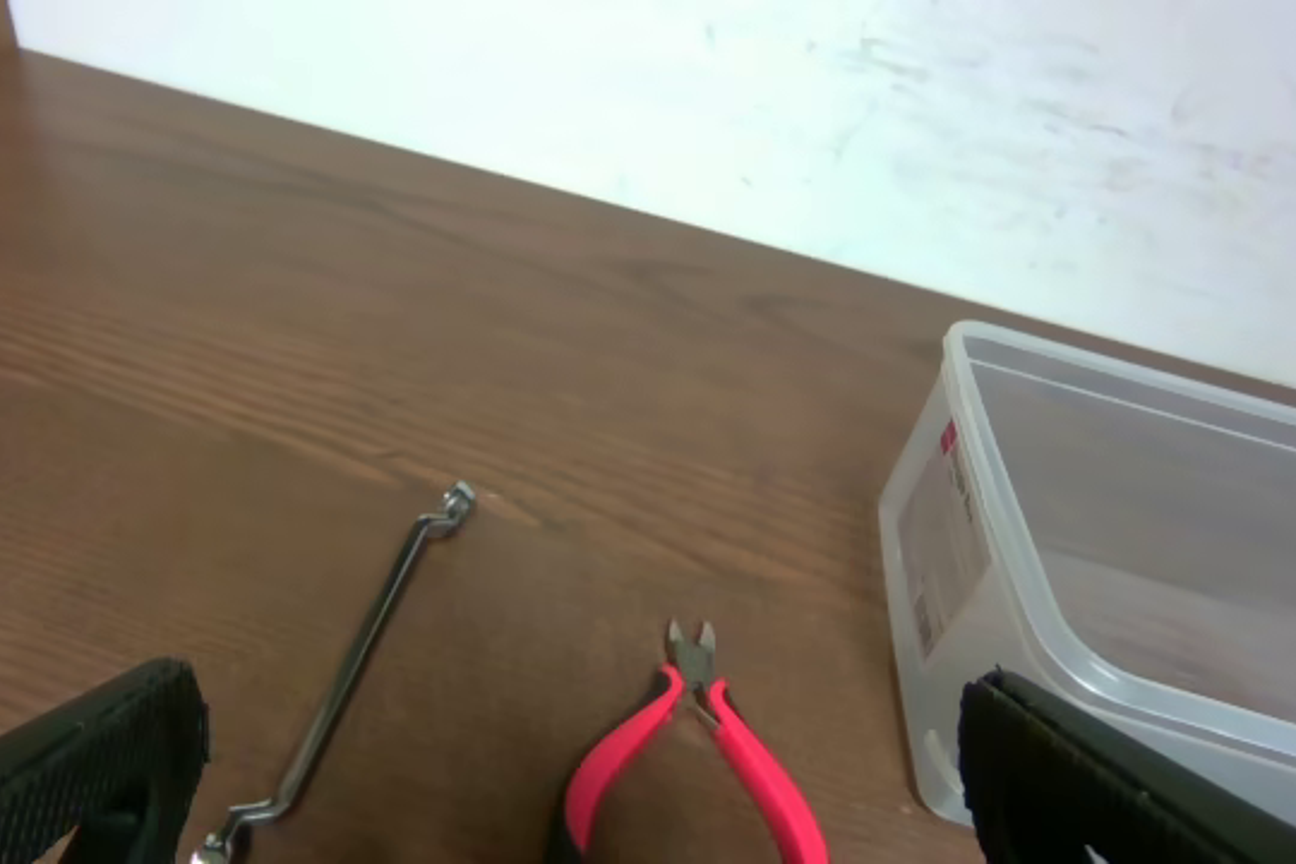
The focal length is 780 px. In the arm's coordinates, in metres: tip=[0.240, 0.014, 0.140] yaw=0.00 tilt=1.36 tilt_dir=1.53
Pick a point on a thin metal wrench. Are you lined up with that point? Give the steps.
Thin metal wrench: at (433, 526)
Spot straight below the gripper: below the image
Offset right in the image: about -0.033 m
Offset up in the image: about 0.169 m
Image right, in the arm's axes = (cos(yaw), sin(yaw)) = (cos(0.00), sin(0.00)) = (1.000, 0.000)
Image up, in the arm's axes = (-sin(yaw), cos(yaw)) = (0.000, 1.000)
Move = offset right * image right + offset up * image up = -0.033 * (1.000, 0.000) + 0.169 * (0.000, 1.000) = (-0.033, 0.169) m
Target = tip + move = (0.240, 0.014) + (-0.033, 0.169) = (0.207, 0.183) m
Length of the move = sqrt((-0.033)^2 + 0.169^2) = 0.172 m
Lined up (within 0.02 m)? 0.172 >= 0.02, so no
